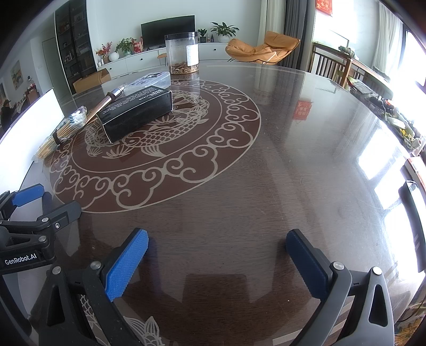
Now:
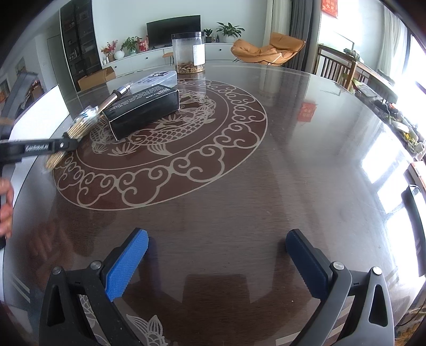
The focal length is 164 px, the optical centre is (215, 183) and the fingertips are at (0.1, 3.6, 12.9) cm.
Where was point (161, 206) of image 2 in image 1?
[156, 207]
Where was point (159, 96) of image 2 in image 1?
[152, 97]
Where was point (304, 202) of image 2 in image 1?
[300, 201]
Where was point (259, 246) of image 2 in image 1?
[254, 246]
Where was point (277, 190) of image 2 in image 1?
[272, 189]
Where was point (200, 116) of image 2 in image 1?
[193, 116]
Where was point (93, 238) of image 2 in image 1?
[89, 240]
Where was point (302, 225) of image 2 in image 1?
[298, 224]
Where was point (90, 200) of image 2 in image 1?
[86, 203]
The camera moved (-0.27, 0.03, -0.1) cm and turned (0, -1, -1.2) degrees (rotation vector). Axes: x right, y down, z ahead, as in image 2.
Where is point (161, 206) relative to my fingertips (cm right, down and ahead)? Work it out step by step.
In image 1: (156, 207)
Lens distortion: small
Without the rotation = (156, 207) rotated by (0, 1, 1.2) degrees = (159, 206)
Shift in x = 159 − 161 = -2 px, too small to triangulate
Depth ≈ 13.1 cm
Right of the camera ≈ -4.5 cm
Down from the camera ≈ 2.0 cm
Offset = (right, down, depth) − fingertips = (-4.5, 2.0, 13.1) − (0.1, 3.6, 12.9) = (-4.6, -1.6, 0.2) cm
Is that point where the fingertips would close? maybe
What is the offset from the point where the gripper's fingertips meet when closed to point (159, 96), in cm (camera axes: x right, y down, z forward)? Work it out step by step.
In image 1: (152, 97)
Lens distortion: too large to triangulate
Depth ≈ 18.6 cm
Right of the camera ≈ -7.5 cm
Down from the camera ≈ -11.4 cm
Offset = (right, down, depth) − fingertips = (-7.5, -11.4, 18.6) − (0.1, 3.6, 12.9) = (-7.6, -15.0, 5.7) cm
Is that point where the fingertips would close? no
